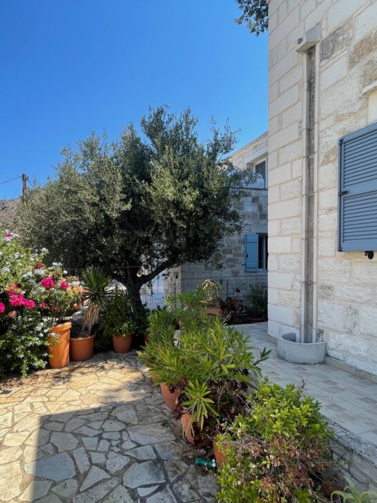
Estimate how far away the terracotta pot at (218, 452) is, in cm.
227.3
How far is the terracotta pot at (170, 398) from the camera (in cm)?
333.6
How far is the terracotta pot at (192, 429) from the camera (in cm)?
259.4
